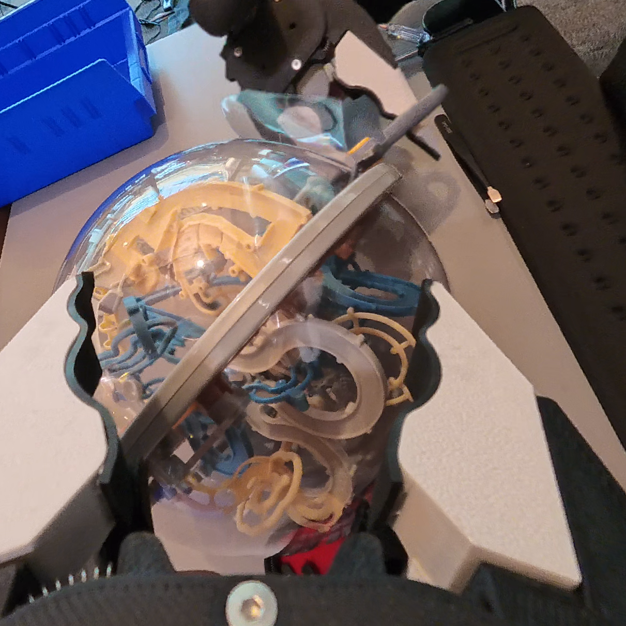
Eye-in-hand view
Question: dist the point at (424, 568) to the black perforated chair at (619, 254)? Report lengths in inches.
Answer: About 11.4 inches, straight-line.

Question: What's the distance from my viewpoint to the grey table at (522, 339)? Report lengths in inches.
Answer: It's 11.8 inches away.

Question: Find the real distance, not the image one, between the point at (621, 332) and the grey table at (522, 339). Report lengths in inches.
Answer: I'd say 2.0 inches.

